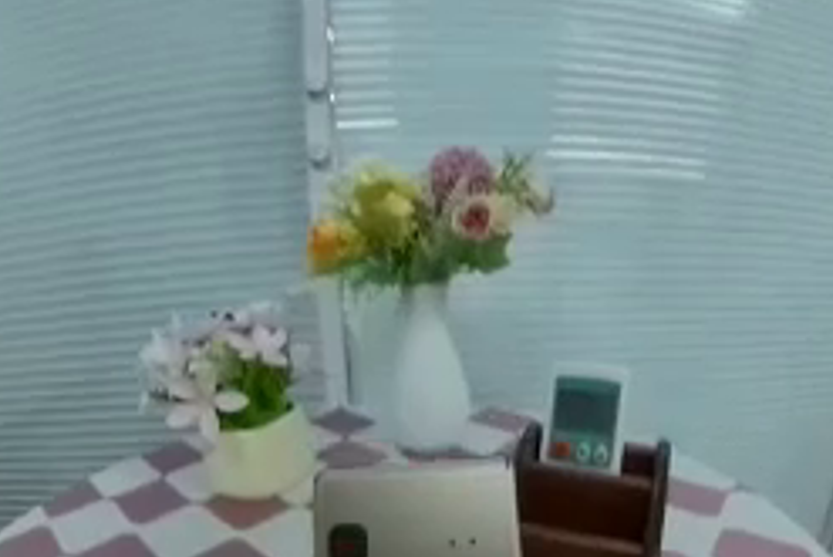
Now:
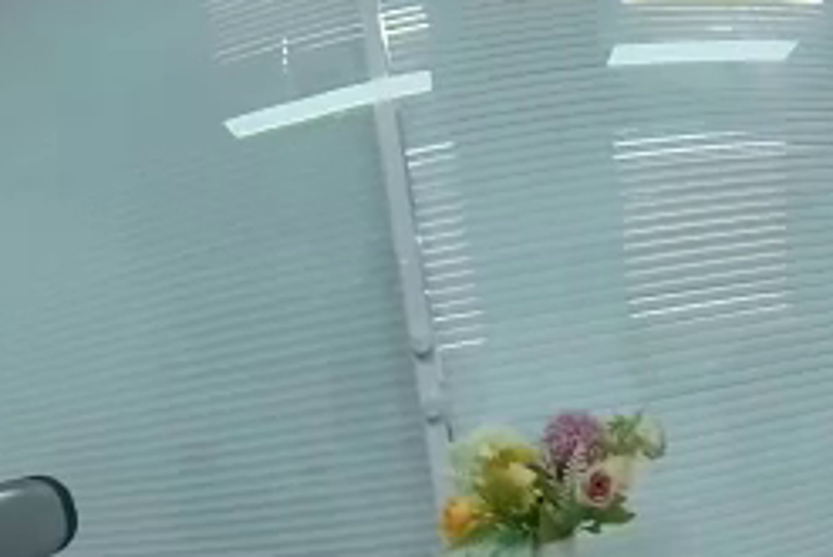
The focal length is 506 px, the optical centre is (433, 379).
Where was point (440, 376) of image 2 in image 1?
[332, 128]
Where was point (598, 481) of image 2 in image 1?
[476, 211]
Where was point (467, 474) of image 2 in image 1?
[342, 201]
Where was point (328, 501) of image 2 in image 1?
[201, 246]
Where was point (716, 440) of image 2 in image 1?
[608, 232]
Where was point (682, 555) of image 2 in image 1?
[557, 341]
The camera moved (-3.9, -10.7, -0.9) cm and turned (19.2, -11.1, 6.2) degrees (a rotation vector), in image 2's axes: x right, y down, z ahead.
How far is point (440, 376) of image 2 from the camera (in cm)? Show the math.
Match in image 1: (332, 128)
Lens distortion: too large to triangulate
Depth ≈ 74.5 cm
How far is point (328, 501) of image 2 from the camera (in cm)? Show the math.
Match in image 1: (201, 246)
Lens distortion: too large to triangulate
Depth ≈ 77.0 cm
